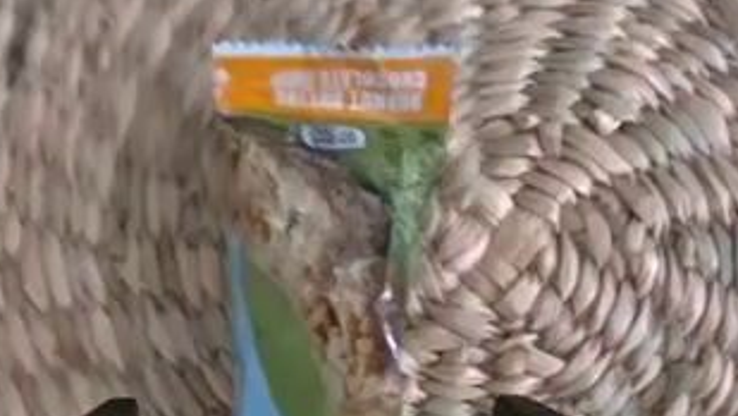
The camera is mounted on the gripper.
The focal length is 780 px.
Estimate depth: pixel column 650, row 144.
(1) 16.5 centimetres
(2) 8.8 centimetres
1
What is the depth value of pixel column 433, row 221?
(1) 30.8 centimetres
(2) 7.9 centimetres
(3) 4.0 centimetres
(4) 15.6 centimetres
4
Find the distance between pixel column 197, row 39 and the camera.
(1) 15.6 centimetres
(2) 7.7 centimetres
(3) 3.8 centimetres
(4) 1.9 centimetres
1
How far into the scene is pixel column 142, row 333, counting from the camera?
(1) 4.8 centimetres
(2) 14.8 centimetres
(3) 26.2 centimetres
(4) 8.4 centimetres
2
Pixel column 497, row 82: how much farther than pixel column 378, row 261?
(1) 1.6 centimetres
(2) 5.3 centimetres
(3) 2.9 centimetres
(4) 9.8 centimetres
3
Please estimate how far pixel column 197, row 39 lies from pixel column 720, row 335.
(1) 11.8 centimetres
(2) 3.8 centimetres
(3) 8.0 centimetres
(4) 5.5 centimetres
1
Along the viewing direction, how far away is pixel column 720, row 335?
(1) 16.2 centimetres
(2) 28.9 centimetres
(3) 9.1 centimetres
1
